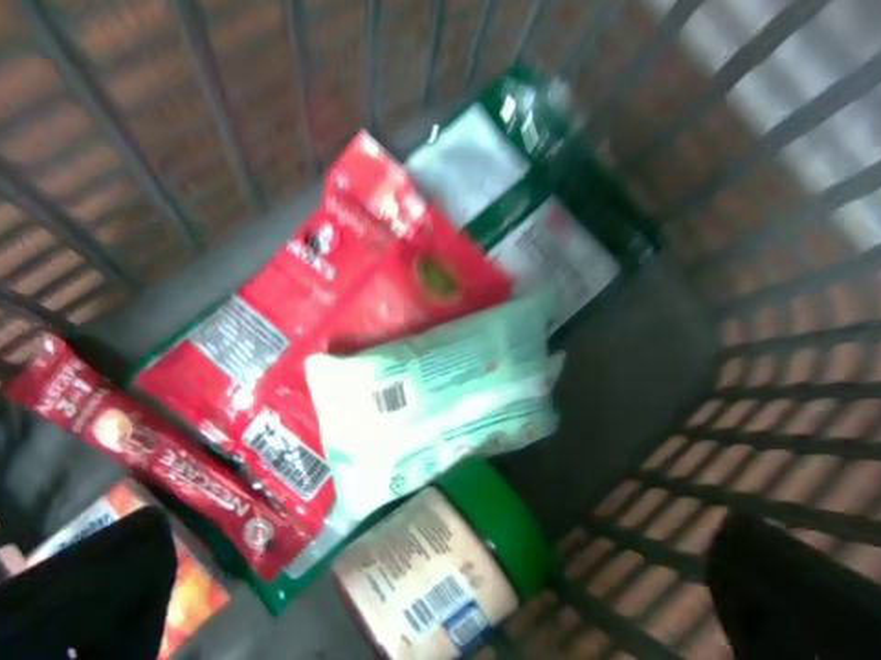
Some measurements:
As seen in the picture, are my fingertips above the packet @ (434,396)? no
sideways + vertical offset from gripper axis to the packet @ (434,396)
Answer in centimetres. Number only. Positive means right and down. (-0.1, 7.5)
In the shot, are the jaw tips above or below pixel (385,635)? above
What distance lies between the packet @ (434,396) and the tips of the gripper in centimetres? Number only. 17.8
